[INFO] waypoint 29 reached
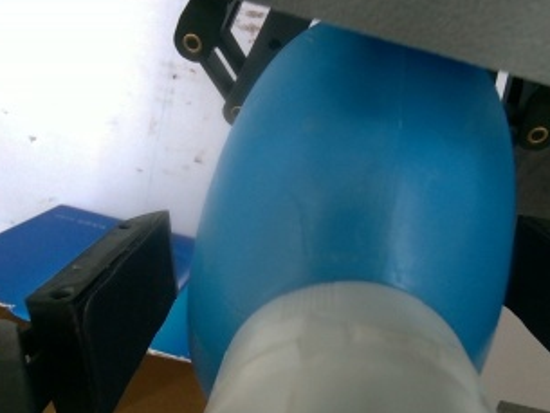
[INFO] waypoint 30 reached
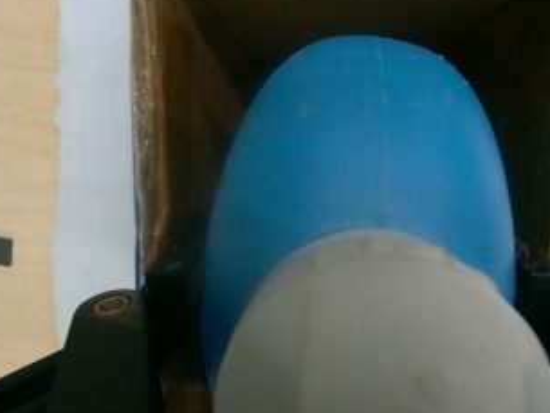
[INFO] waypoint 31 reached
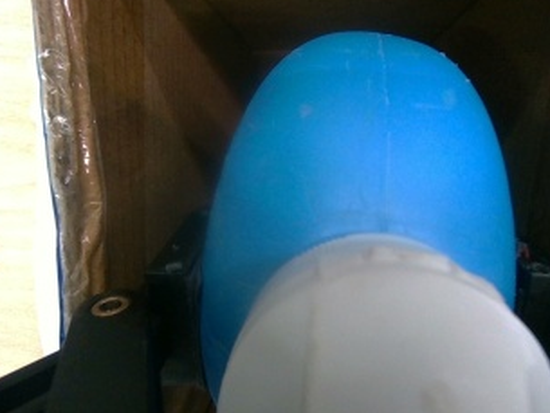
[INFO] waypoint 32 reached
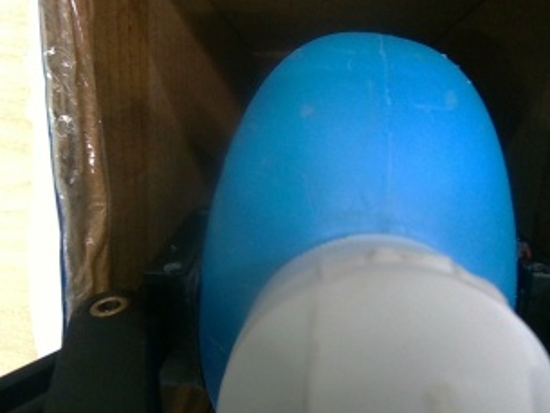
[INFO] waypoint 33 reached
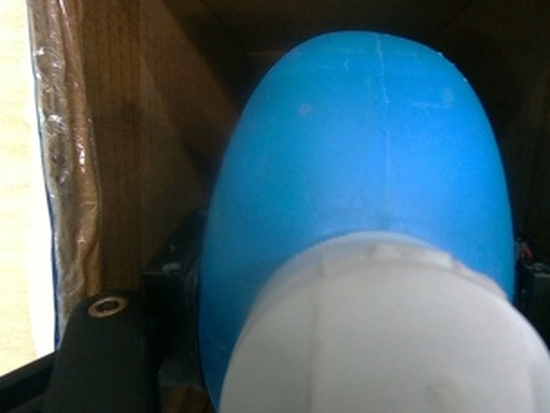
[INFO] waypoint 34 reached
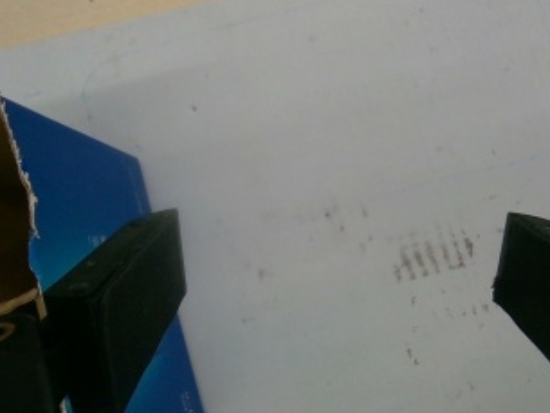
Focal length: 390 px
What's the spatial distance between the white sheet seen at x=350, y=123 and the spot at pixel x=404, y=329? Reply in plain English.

~183 mm

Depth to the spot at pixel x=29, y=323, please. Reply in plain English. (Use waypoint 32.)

I'd say 278 mm.

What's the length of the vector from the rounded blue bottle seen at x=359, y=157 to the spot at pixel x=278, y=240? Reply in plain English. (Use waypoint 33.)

I'd say 21 mm.

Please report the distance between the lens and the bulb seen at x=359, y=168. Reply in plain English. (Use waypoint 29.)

The depth is 68 mm.

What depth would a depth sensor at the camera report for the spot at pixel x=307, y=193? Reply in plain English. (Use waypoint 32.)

Looks like 69 mm.

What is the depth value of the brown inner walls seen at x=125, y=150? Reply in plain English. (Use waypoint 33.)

Approximately 88 mm.

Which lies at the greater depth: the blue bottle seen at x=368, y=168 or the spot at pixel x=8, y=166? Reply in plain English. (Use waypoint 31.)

The spot at pixel x=8, y=166 is deeper.

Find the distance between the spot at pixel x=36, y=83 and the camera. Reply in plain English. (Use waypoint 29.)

Roughly 361 mm.

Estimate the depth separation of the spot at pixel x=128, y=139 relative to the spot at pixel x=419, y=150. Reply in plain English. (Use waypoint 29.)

Around 302 mm deeper.

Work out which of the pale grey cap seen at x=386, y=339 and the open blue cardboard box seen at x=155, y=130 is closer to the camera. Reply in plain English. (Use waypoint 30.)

The nearer one is the pale grey cap.

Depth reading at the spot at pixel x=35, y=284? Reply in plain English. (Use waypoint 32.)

About 271 mm from the camera.

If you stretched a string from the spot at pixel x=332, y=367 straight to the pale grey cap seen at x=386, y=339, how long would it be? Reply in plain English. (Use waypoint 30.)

They're about 9 mm apart.

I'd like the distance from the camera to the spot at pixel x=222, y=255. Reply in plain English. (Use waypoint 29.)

75 mm.

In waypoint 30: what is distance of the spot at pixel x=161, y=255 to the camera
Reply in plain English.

It's roughly 89 mm from the lens.

